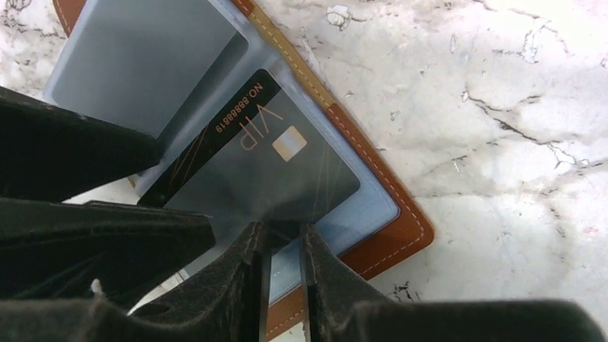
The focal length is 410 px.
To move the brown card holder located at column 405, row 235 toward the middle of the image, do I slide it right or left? left
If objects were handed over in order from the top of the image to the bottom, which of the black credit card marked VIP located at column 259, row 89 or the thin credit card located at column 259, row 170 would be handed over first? the black credit card marked VIP
